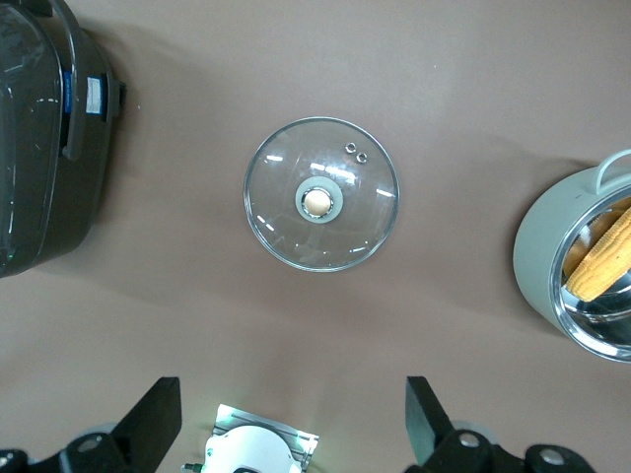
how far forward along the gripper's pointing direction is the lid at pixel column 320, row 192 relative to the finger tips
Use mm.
388 mm.
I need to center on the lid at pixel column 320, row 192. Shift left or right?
Right.
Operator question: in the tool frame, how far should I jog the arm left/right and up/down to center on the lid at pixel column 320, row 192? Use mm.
13 mm to the right / 97 mm up.
